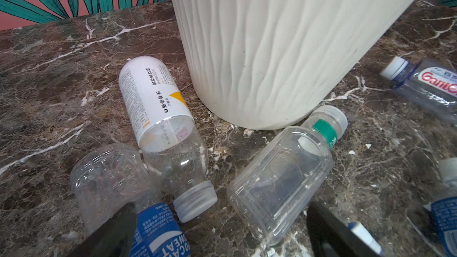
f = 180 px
For the blue-label bottle @ 160,242 versus the white-and-yellow bottle @ 152,96 in the camera frame, the vertical direction is down.
The white-and-yellow bottle @ 152,96 is out of line with the gripper, and to fix that it must be moved in the image to the right.
The sideways direction that takes the gripper away from the blue-label bottle @ 160,242 is right.
